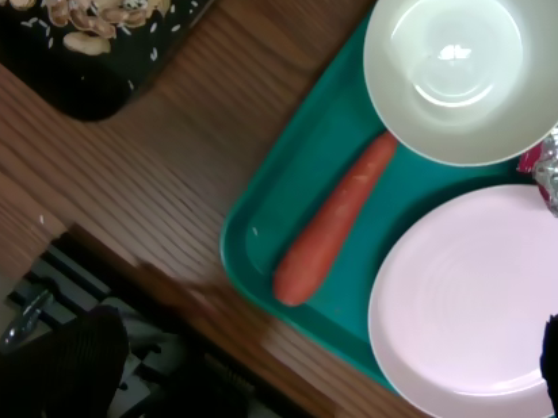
gripper move toward the bowl at (477, 37) = Right: 3.5 inches, up: 1.2 inches and forward: 8.3 inches.
